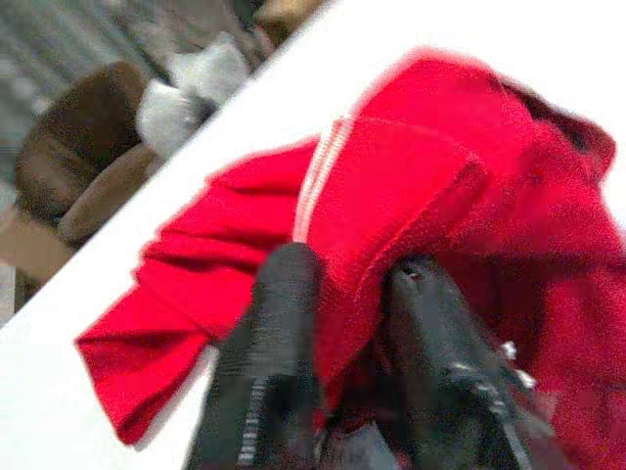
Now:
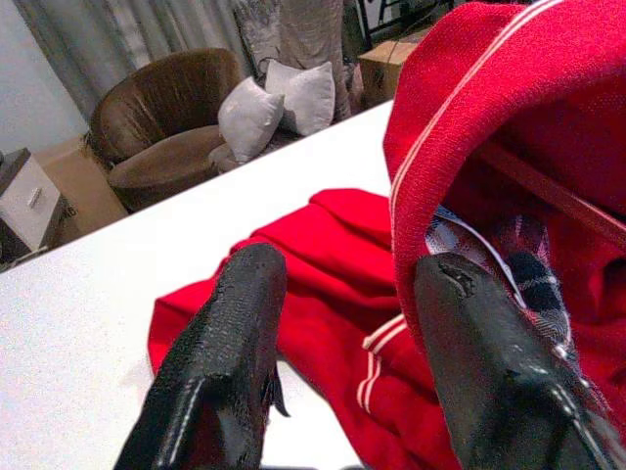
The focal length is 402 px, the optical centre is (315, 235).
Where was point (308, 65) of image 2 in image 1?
[205, 43]
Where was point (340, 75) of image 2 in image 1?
[242, 42]
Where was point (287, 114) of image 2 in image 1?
[204, 102]
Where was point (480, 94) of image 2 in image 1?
moved
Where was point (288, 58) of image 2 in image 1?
[184, 45]
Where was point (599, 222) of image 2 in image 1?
moved
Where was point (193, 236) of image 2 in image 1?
[129, 259]
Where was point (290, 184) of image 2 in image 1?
[210, 167]
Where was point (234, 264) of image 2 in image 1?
on the gripper
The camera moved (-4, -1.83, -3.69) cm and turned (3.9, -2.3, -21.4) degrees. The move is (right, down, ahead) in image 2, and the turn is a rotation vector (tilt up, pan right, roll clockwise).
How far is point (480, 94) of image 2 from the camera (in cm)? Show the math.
Same point in image 1: it moved, so can't triangulate
Depth by eye ≈ 10.0 cm
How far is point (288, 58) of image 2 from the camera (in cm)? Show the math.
Same point in image 1: (184, 45)
Lens distortion: small
Corrected for the turn = (184, 45) rotated by (-3.9, 2.3, 21.4) degrees = (275, 48)
Shift in x = 275 − 288 = -13 px
Pixels from centre = 275 − 315 = -40 px
Depth = (focal length × move right − pixels from centre × move ahead) / shift = (402 × (-4) − (-40) × (-3.69)) / (-13) = (-1608 − 147.6) / (-13) = -1755.6 / (-13) = 135.0 cm
